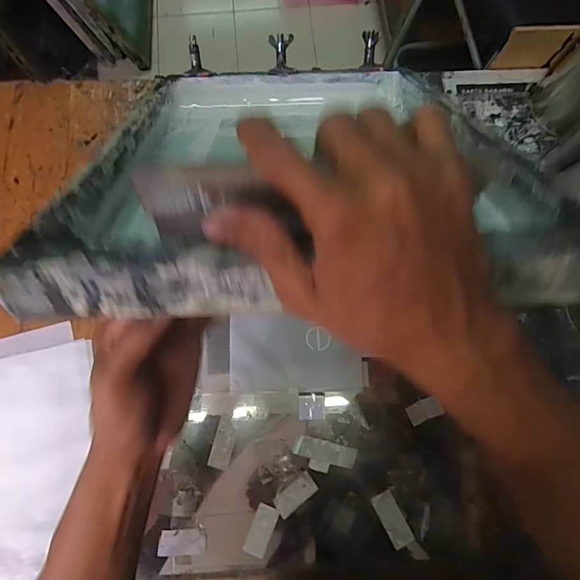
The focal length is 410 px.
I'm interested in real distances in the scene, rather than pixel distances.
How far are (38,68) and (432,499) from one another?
1797 millimetres

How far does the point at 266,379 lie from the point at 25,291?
345 millimetres

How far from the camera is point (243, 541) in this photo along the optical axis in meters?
0.488

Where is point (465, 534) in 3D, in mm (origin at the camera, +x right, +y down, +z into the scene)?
(213, 297, 496)

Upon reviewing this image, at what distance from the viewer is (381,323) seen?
183mm

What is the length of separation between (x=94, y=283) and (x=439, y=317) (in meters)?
0.174

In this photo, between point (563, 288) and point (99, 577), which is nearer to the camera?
point (563, 288)

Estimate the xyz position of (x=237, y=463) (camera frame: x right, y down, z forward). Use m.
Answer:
(-0.065, 0.215, 0.507)

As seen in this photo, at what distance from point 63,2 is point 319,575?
1713 millimetres

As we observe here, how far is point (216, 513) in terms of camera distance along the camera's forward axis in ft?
1.625

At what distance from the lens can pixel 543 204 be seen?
10.66 inches

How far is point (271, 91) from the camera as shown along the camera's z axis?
0.553 metres

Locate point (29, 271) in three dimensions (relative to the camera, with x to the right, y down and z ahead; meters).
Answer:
(-0.134, -0.009, 0.209)

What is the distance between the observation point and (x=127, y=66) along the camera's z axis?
161.7 cm

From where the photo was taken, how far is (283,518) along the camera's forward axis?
49.2 centimetres

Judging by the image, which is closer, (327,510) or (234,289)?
(234,289)

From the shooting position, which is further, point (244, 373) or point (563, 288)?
point (244, 373)

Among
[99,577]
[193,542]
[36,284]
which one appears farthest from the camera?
[193,542]

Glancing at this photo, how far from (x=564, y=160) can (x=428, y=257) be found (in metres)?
0.505

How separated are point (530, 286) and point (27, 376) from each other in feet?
1.859

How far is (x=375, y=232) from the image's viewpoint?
0.544ft

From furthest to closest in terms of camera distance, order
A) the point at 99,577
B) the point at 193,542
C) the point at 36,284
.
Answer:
the point at 193,542
the point at 99,577
the point at 36,284

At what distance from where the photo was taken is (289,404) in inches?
20.48
